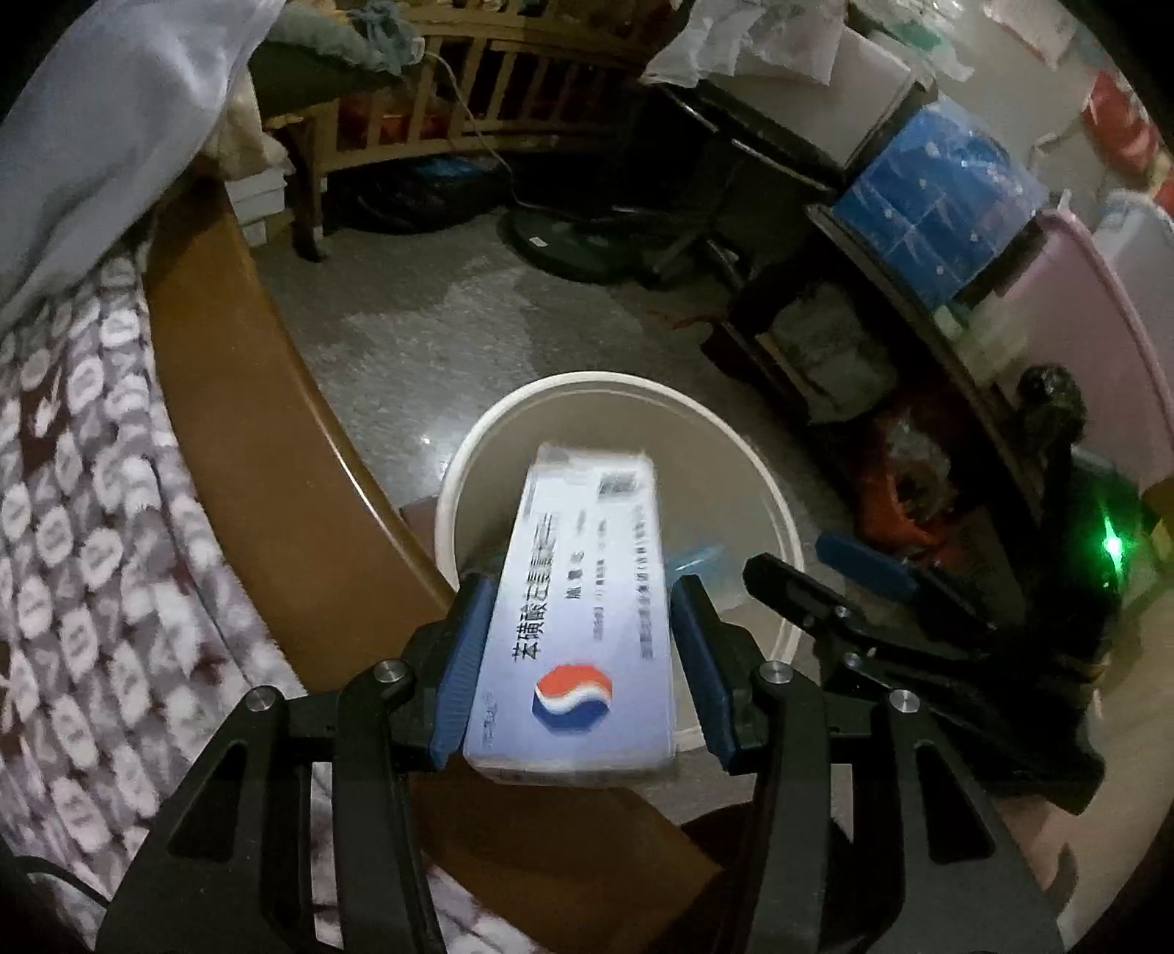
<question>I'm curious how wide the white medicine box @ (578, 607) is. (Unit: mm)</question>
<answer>44 millimeters</answer>
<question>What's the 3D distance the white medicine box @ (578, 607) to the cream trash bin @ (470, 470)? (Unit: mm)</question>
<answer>187 millimeters</answer>
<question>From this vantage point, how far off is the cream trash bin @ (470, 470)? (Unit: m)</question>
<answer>0.279 meters</answer>
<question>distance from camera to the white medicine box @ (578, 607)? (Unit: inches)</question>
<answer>4.3 inches</answer>
